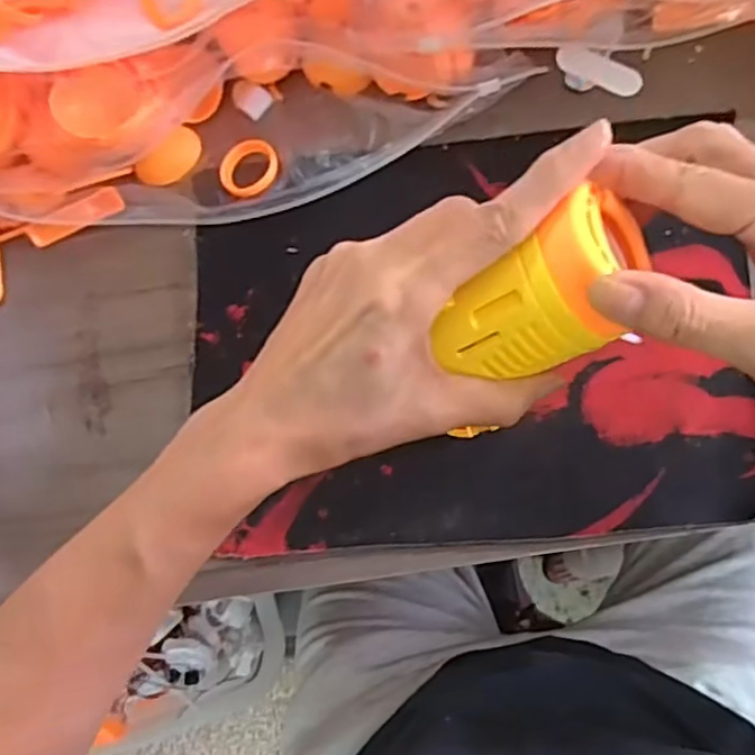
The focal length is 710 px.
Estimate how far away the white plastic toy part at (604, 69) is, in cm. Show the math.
Edge pixels: (556, 65), (642, 77)
True size: about 5.1 cm
Size in the image = sqrt((642 - 556)^2 + (77 - 65)^2) = 87 px
Depth = focal length * true size / size in the image = 710 * 5.1 / 87 = 41.6 cm
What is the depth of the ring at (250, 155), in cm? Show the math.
Edge pixels: (249, 139), (249, 199)
True size: about 3.6 cm
Size in the image = 199 - 139 = 60 px
Depth = focal length * true size / size in the image = 710 * 3.6 / 60 = 42.6 cm
